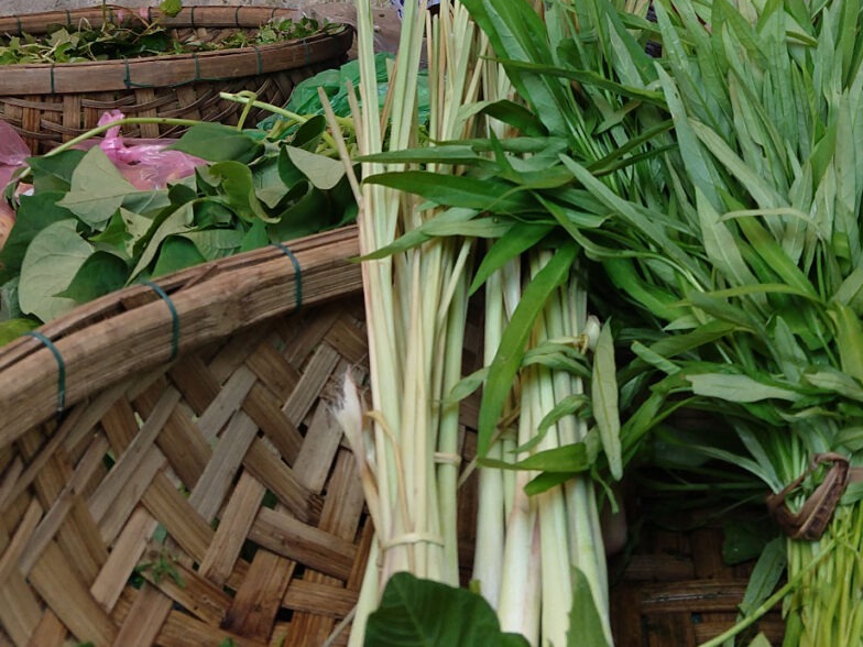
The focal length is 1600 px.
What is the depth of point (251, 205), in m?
1.116
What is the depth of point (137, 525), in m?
0.970
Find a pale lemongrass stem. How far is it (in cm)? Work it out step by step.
Pixel: (575, 431)
Edge pixels: (561, 289), (609, 638)
Apparent size = sqrt((609 - 561)^2 + (638 - 289)^2) = 352 px
Actual size: about 20.5 cm
Distance from the camera = focal length * actual size / apparent size = 1600 * 20.5 / 352 = 93.2 cm
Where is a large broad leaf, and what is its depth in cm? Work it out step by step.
Pixel: (52, 270)
Edge pixels: (35, 315), (70, 220)
Apparent size = sqrt((70 - 35)^2 + (315 - 220)^2) = 101 px
Actual size: about 7.0 cm
Distance from the camera = focal length * actual size / apparent size = 1600 * 7.0 / 101 = 110.9 cm
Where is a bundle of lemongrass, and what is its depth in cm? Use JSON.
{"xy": [427, 360], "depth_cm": 94.8}
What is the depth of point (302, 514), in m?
1.062
